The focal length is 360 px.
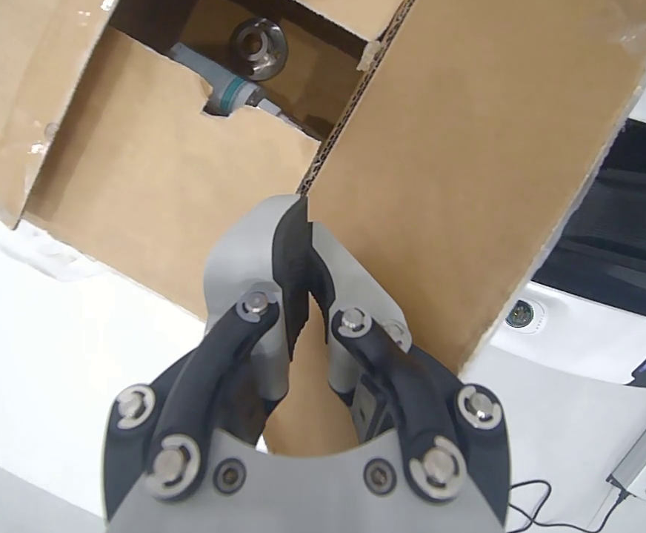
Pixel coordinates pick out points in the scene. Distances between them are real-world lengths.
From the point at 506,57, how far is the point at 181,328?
36.3 centimetres

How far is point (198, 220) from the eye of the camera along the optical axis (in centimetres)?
18.9

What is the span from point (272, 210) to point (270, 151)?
9.3 cm

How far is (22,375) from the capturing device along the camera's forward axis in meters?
0.395

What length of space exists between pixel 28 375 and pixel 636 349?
0.915 meters

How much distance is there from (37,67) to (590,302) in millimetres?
750

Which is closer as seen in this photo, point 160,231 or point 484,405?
point 484,405

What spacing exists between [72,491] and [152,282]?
40.3 cm

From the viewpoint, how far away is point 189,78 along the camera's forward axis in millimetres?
174

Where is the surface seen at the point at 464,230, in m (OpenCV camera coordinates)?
(0.048, -0.012, 0.122)

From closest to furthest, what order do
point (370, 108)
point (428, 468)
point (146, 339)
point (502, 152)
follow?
point (428, 468), point (502, 152), point (370, 108), point (146, 339)

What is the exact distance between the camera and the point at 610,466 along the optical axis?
1.023m

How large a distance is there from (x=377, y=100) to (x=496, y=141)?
6.6cm

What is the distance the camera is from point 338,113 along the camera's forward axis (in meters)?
0.328

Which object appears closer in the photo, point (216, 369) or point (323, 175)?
point (216, 369)

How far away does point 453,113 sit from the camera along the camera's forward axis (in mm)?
134

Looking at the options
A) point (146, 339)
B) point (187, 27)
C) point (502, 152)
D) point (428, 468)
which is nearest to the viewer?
point (428, 468)

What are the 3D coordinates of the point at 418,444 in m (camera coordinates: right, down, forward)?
(0.017, 0.031, 0.065)

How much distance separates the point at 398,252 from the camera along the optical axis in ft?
0.438

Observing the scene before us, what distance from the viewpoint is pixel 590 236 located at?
64.5 cm

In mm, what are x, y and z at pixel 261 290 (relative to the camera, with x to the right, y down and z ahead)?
(-15, 6, 90)

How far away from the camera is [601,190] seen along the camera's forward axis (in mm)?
625
